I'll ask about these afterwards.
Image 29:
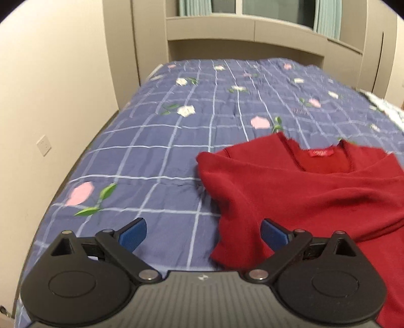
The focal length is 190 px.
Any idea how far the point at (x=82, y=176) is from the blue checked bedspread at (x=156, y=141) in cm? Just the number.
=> 15
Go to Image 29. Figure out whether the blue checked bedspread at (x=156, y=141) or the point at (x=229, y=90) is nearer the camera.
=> blue checked bedspread at (x=156, y=141)
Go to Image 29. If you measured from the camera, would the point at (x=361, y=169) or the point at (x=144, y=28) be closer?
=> point at (x=361, y=169)
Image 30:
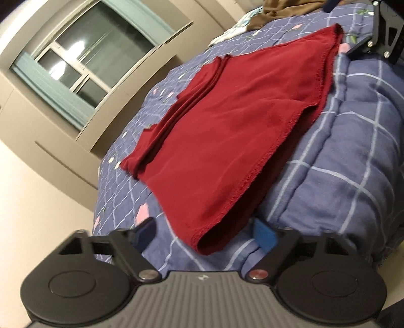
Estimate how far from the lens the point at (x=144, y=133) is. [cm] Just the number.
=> 57
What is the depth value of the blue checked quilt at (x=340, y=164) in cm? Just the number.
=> 11
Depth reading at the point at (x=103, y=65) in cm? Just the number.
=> 196
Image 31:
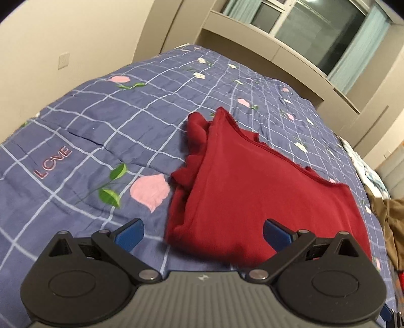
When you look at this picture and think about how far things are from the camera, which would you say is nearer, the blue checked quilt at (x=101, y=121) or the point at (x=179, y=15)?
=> blue checked quilt at (x=101, y=121)
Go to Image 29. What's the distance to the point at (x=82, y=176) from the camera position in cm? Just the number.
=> 26
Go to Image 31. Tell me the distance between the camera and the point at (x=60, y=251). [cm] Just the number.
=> 7
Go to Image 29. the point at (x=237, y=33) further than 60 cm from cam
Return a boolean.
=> True
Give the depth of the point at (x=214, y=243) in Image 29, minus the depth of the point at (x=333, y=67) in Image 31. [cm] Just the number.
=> -138
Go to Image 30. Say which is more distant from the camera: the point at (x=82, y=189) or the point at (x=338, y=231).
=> point at (x=82, y=189)
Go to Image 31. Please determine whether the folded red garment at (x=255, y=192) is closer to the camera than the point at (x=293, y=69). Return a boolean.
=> True
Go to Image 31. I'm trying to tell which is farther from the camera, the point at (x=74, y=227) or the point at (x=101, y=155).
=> point at (x=101, y=155)
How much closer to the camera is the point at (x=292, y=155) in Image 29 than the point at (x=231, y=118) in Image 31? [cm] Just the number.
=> 4
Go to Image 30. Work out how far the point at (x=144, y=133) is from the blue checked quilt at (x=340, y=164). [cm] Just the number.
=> 56
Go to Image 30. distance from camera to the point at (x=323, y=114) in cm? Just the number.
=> 15
